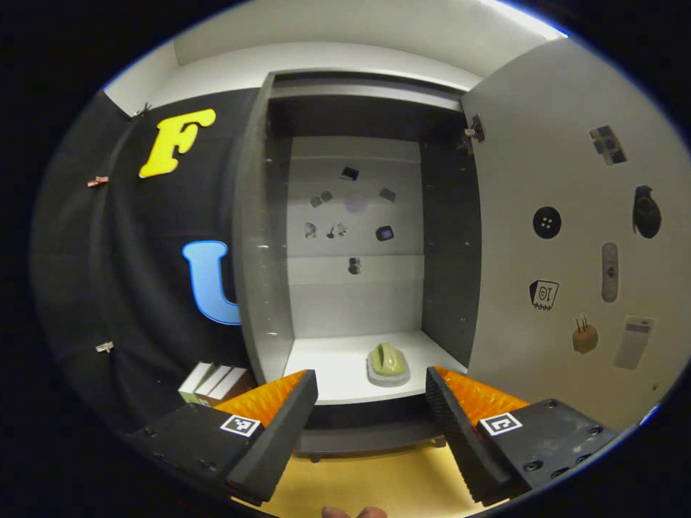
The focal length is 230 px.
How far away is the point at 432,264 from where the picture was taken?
0.557 meters

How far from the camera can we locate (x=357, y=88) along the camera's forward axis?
1.012 ft

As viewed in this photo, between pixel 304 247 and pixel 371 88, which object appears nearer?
pixel 371 88

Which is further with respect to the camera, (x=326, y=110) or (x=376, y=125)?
(x=376, y=125)

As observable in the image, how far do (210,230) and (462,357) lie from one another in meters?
0.813

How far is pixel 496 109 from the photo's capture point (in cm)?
23.4

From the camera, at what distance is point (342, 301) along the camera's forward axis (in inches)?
23.75

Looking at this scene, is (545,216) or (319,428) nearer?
(545,216)

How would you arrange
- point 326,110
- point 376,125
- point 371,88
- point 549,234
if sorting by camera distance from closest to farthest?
point 549,234, point 371,88, point 326,110, point 376,125

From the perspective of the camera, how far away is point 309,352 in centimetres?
50.9

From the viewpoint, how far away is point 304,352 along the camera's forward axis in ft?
1.677

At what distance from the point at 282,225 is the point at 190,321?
54.2 cm

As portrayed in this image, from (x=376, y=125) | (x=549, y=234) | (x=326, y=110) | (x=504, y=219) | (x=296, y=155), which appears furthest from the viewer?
(x=296, y=155)

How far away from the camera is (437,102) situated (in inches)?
12.88

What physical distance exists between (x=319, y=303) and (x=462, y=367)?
1.292 feet

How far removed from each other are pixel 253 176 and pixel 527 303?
42.6 centimetres

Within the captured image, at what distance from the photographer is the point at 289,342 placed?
0.514 m

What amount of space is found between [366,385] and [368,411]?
0.216 m

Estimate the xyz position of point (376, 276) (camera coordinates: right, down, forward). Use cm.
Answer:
(8.3, 5.4, 60.8)

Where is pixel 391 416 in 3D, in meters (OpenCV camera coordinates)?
(0.103, 0.445, 0.439)

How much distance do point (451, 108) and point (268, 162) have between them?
14.83 inches

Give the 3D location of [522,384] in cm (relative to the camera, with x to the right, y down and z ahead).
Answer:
(22.9, 19.2, 19.3)

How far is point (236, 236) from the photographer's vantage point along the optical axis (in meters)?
0.276
